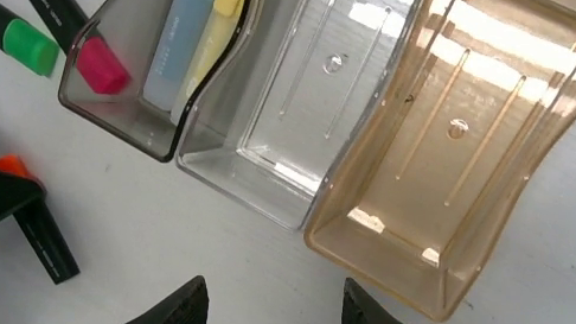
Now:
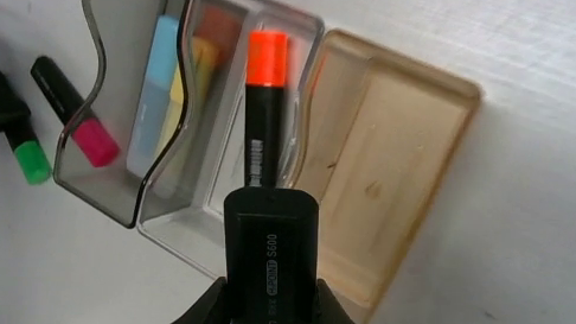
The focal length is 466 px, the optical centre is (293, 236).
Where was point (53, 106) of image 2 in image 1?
[46, 18]
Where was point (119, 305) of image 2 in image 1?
[114, 271]
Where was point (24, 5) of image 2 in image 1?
out of view
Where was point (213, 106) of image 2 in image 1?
[264, 24]
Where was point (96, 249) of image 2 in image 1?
[88, 202]
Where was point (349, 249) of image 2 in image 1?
[421, 200]
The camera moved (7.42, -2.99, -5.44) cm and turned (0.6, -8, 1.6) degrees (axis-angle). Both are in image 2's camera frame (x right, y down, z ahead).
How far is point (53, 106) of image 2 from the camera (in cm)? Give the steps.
Same point in image 1: (46, 18)
Lens distortion: small
Without the rotation = (46, 18) rotated by (-0.6, 8, -1.6) degrees = (120, 43)
Shift in x = 120 − 53 = 67 px
Pixels from centre = 120 − 293 = -173 px
Depth = (focal length × move right − pixels from centre × move ahead) / shift = (466 × 7.42 − (-173) × (-5.44)) / 67 = (3457.72 − 941.12) / 67 = 2516.6 / 67 = 37.6 cm
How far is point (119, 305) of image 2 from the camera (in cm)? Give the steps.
Same point in image 1: (114, 271)
Lens distortion: small
Without the rotation = (114, 271) rotated by (-0.6, 8, -1.6) degrees = (186, 278)
Shift in x = 186 − 119 = 67 px
Pixels from centre = 186 − 293 = -107 px
Depth = (focal length × move right − pixels from centre × move ahead) / shift = (466 × 7.42 − (-107) × (-5.44)) / 67 = (3457.72 − 582.08) / 67 = 2875.64 / 67 = 42.9 cm
